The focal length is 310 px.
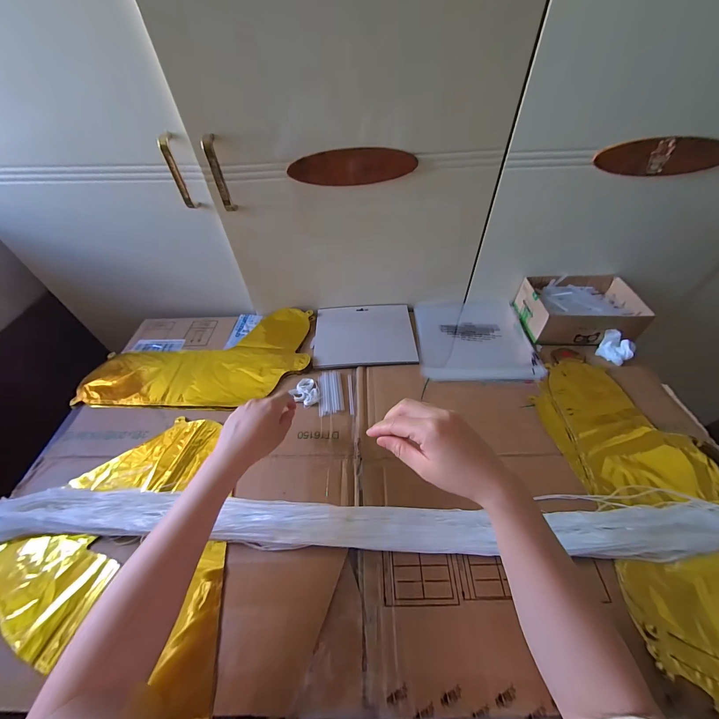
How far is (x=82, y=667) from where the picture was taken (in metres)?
0.230

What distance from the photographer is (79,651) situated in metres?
0.233

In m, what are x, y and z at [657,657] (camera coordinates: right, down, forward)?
(0.300, 0.300, 0.307)

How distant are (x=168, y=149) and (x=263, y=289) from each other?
10.67 inches

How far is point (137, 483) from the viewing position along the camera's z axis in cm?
42.8

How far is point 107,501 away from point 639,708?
0.571 meters

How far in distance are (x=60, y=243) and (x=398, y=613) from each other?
3.249ft

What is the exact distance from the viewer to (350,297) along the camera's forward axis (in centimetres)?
72.0

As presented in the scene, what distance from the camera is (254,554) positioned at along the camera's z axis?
36.6cm

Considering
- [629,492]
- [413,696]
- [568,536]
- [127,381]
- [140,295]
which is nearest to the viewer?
[413,696]

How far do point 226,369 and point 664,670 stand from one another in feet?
2.184

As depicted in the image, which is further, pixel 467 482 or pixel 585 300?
pixel 585 300

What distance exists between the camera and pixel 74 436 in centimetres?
48.3

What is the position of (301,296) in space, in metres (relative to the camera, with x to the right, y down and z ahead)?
(-0.133, -0.143, 0.696)

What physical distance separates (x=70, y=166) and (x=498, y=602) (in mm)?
1260

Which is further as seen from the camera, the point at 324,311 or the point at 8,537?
the point at 324,311

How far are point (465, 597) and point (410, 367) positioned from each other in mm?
331

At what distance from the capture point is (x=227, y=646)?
0.317 metres

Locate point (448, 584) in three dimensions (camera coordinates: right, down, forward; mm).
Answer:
(102, 258, 349)

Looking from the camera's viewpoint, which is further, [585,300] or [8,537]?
[585,300]

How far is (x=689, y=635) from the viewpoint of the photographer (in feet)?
1.054

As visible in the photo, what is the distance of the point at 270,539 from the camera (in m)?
0.367

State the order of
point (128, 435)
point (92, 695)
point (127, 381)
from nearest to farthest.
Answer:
point (92, 695) → point (128, 435) → point (127, 381)
